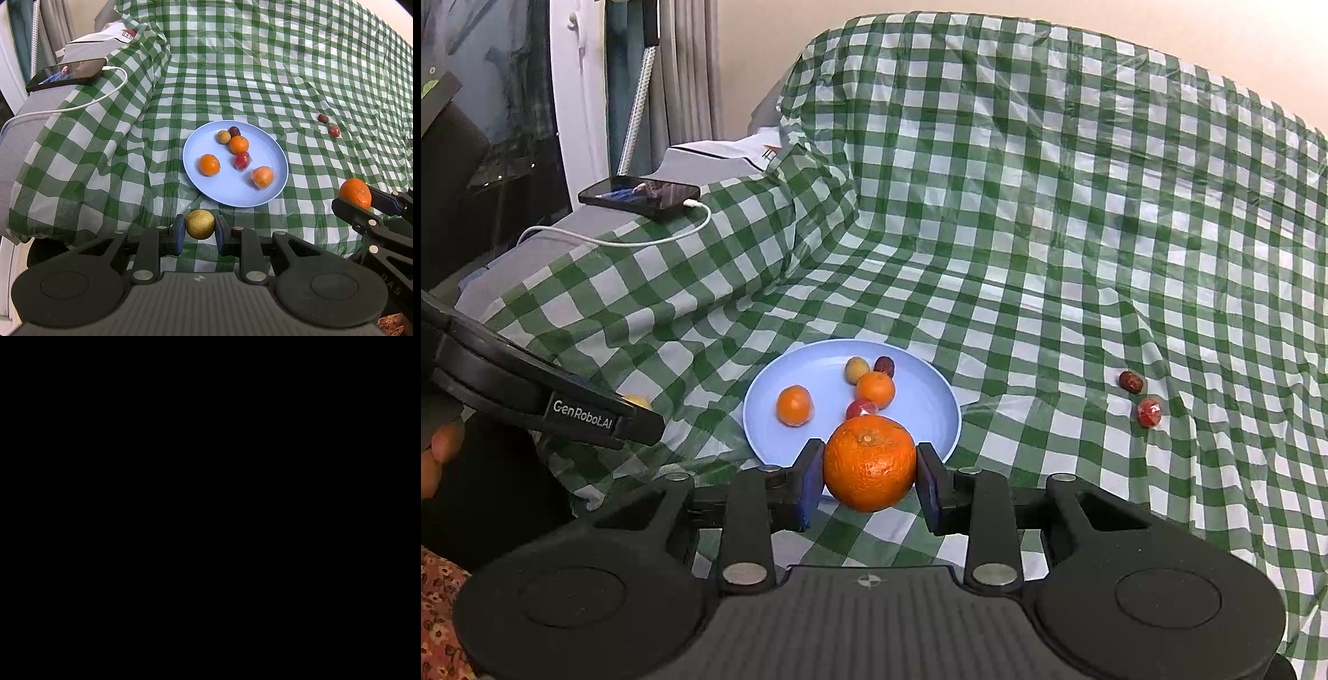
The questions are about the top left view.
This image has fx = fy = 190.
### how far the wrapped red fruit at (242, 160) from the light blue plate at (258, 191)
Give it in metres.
It comes to 0.062 m.

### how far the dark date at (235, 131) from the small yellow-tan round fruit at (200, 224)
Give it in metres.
It comes to 0.296 m.

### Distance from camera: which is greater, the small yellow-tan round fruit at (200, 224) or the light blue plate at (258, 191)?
The light blue plate is further away.

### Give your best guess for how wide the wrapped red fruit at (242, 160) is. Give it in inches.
1.2 in or so.

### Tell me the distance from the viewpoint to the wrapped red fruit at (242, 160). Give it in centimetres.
Maybe 33.9 cm.

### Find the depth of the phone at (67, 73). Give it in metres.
0.245 m from the camera.

